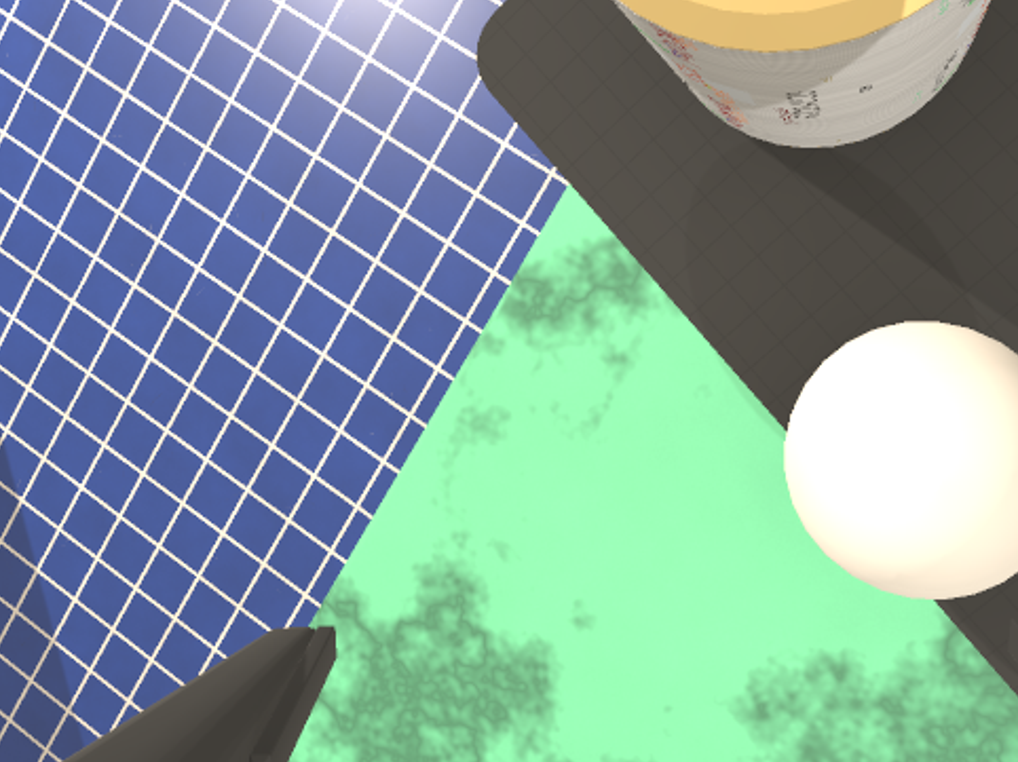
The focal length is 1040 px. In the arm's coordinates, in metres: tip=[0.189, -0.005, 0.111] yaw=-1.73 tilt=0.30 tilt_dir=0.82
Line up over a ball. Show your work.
Ball: at (928, 461)
Spot straight below the gripper: (767, 464)
Gap right in the image ≈ 0.034 m
Gap up in the image ≈ 0.011 m
Image right, in the arm's axes = (cos(yaw), sin(yaw)) = (cos(-1.73), sin(-1.73)) = (-0.159, -0.987)
Image up, in the arm's axes = (-sin(yaw), cos(yaw)) = (0.987, -0.159)
Move = gap right · image right + gap up · image up = 0.034 · (-0.159, -0.987) + 0.011 · (0.987, -0.159) = (0.005, -0.035) m
Target = tip + move = (0.189, -0.005) + (0.005, -0.035) = (0.194, -0.040) m
Distance to move = √(0.005² + (-0.035)²) = 0.035 m
Lined up before moving (within 0.02 m)? 0.035 ≥ 0.02, so no
